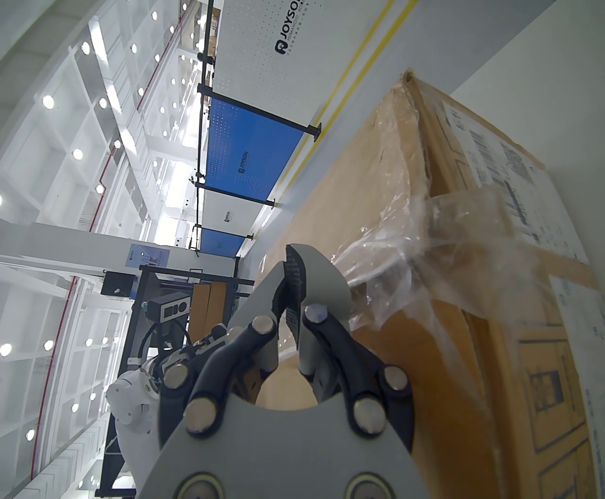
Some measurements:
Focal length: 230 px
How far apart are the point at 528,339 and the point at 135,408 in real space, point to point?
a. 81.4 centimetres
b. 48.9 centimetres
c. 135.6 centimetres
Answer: b. 48.9 centimetres
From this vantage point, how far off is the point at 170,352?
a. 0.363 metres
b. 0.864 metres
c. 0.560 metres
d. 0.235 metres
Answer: a. 0.363 metres
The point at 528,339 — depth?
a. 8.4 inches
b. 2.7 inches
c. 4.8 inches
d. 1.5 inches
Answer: b. 2.7 inches
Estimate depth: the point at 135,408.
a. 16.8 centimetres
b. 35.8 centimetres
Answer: b. 35.8 centimetres
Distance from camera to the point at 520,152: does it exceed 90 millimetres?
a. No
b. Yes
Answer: b. Yes
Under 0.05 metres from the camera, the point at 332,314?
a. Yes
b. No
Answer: b. No
